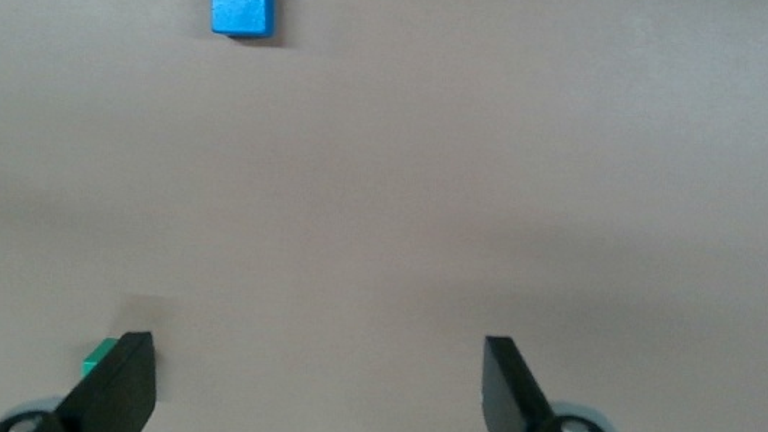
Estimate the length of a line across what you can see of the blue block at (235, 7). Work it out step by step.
True size: about 5.4 cm
Edges: (212, 7), (273, 7)
Apparent size = 273 - 212 = 61 px
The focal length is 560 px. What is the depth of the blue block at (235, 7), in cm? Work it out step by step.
Depth = focal length * true size / apparent size = 560 * 5.4 / 61 = 49.6 cm
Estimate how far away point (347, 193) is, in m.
0.575
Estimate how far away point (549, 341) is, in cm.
59.4
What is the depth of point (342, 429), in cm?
61.1
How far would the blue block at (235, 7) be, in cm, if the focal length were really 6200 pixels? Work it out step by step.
Depth = focal length * true size / apparent size = 6200 * 5.4 / 61 = 548.9 cm
